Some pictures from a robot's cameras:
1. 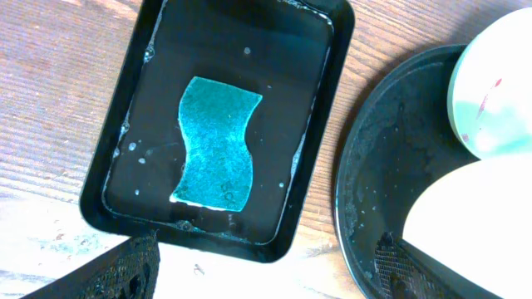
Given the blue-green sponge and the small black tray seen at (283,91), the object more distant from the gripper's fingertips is the small black tray.
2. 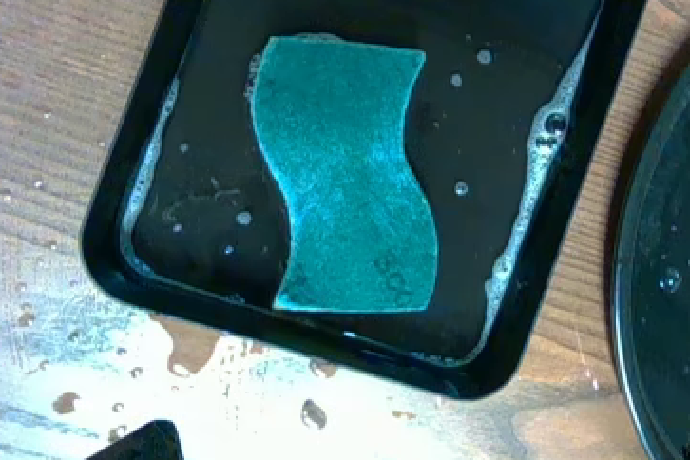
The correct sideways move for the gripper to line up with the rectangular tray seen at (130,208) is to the left.
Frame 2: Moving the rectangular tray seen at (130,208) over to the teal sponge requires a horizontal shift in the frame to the right.
